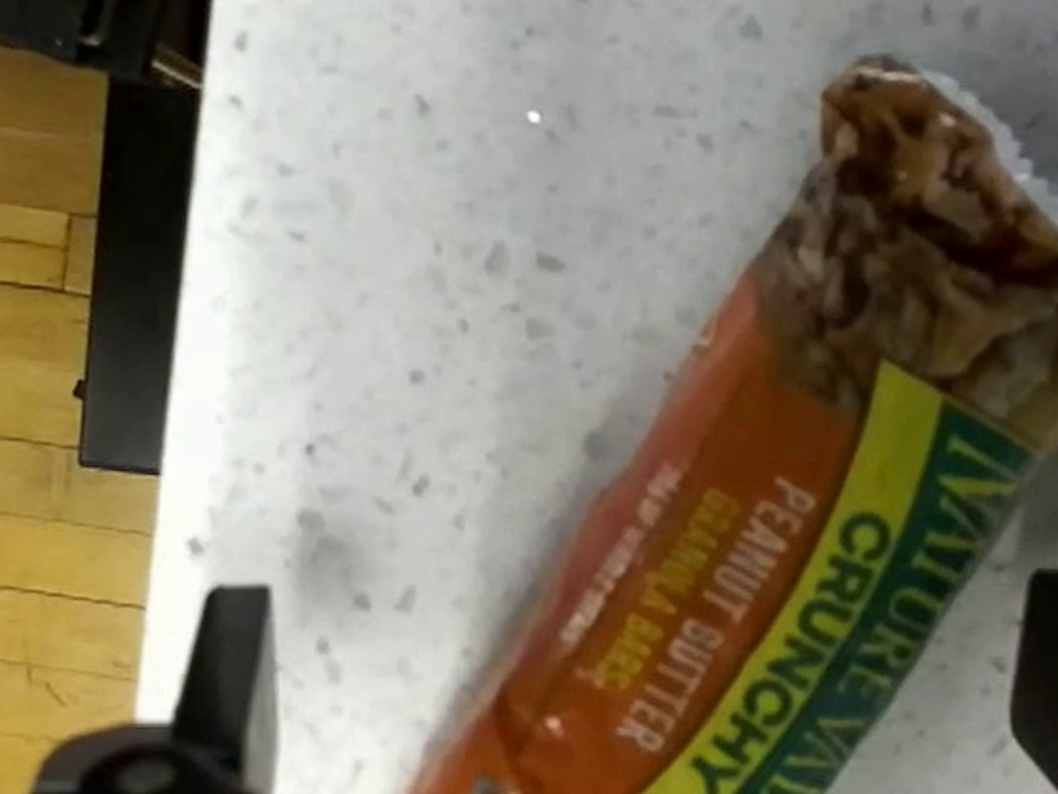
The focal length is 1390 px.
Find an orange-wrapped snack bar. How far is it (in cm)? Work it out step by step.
Location: (893, 371)
Opposite edges: (647, 433), (939, 614)
Apparent size = sqrt((939 - 647)^2 + (614 - 433)^2) = 344 px
Actual size ≈ 3.8 cm
Depth = focal length * actual size / apparent size = 1390 * 3.8 / 344 = 15.4 cm
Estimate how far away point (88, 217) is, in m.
1.026
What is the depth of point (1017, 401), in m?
0.148
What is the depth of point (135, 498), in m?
1.065
